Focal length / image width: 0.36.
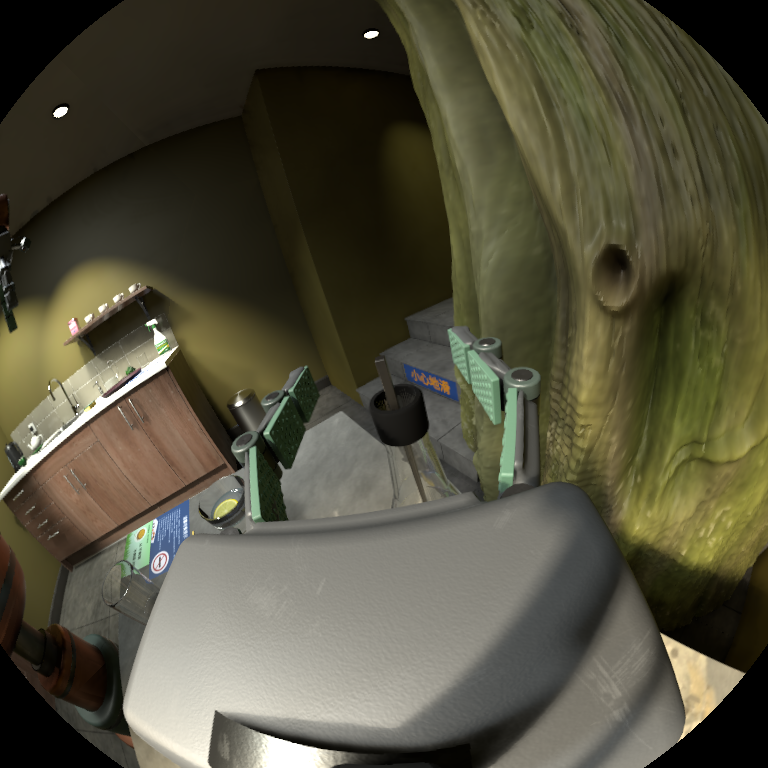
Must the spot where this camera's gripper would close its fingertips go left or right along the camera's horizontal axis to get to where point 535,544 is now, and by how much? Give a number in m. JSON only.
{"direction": "right", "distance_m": 0.024}

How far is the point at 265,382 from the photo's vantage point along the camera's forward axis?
7.130ft

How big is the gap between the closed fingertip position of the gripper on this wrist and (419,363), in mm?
1520

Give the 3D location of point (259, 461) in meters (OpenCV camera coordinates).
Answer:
(-0.052, 0.032, 0.105)

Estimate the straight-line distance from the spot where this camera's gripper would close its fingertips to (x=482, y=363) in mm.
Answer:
67

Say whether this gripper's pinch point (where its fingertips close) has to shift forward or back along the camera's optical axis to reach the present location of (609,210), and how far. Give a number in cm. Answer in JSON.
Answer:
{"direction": "forward", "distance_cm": 11.2}

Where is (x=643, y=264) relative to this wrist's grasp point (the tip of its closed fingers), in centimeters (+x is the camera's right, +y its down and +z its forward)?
(40.9, -18.1, 10.4)

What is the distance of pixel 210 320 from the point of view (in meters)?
1.790

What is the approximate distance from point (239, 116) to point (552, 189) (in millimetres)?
2555

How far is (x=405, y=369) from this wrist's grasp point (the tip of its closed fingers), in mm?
1638

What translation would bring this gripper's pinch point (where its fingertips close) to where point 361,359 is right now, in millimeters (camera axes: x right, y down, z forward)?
(-152, -161, 1735)

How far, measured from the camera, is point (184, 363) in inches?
65.56

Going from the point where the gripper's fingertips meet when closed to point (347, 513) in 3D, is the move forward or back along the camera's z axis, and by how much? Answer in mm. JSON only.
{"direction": "forward", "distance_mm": 185}

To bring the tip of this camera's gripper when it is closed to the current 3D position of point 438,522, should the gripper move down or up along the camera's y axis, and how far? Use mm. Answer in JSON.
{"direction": "down", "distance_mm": 30}

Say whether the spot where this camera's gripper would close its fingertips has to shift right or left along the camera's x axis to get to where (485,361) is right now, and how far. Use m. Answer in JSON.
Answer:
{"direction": "right", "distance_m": 0.049}

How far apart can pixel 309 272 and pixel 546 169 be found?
1583mm

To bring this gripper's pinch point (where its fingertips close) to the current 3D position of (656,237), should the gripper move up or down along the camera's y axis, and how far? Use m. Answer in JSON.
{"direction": "up", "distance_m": 0.217}

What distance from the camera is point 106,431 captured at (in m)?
1.071

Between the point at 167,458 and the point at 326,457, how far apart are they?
1569 millimetres

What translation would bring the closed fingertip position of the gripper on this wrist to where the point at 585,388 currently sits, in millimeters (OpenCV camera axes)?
(372, 15, 251)
